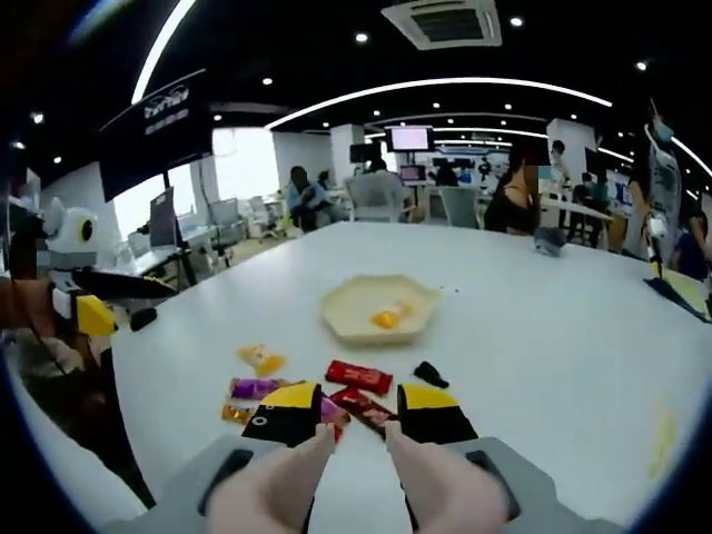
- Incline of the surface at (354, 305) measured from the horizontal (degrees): 3
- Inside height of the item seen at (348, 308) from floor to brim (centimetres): 2.5
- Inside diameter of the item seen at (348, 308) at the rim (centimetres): 19.6
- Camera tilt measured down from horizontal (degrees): 22
